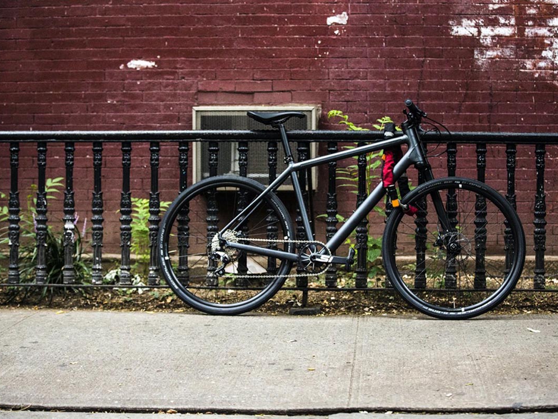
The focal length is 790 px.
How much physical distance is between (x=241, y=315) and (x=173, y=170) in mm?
2610

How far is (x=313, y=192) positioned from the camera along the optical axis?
7354 millimetres

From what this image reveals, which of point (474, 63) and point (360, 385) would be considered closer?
point (360, 385)

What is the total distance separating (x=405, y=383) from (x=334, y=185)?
1926mm

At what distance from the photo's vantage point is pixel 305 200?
543 cm

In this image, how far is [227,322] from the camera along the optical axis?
4978 millimetres

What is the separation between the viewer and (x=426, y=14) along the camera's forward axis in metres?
7.22

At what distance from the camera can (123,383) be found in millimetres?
3798

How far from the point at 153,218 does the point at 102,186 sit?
2200mm

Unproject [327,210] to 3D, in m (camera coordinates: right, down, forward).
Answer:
(0.33, 0.01, 5.41)

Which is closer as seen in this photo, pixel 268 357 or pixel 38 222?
pixel 268 357

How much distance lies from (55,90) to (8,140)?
6.90 ft

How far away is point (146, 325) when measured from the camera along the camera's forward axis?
493 cm

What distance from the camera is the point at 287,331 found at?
475 cm

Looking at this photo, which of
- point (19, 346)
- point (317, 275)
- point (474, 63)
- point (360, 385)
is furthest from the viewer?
point (474, 63)

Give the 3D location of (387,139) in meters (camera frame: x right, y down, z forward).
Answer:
(0.69, -0.45, 5.02)

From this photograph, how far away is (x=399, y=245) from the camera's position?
7.09 metres

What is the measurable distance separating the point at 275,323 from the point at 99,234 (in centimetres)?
146

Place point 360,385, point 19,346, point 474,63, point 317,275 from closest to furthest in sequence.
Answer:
point 360,385 → point 19,346 → point 317,275 → point 474,63

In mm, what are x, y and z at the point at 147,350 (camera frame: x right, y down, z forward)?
(-722, 775, 4335)

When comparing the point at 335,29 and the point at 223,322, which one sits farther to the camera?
the point at 335,29

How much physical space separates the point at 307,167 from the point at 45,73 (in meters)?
3.55

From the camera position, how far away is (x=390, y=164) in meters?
4.98
